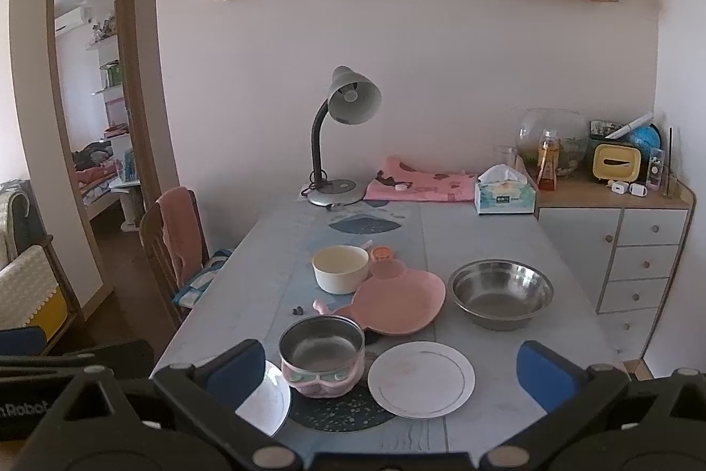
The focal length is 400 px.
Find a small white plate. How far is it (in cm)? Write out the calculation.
Pixel: (421, 379)
Edges: (367, 380), (475, 380)
Size in the image = 475 − 367 = 108 px
Actual size ≈ 15.7 cm
Depth = focal length × actual size ÷ size in the image = 400 × 15.7 ÷ 108 = 58.1 cm
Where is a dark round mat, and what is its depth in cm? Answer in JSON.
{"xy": [343, 413], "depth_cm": 51.2}
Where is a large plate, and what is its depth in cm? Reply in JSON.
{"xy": [267, 403], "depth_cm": 51.9}
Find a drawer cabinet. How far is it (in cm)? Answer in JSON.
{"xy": [625, 250], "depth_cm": 113.2}
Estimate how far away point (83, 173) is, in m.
2.904
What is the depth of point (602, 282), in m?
1.193
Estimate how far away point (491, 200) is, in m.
1.040
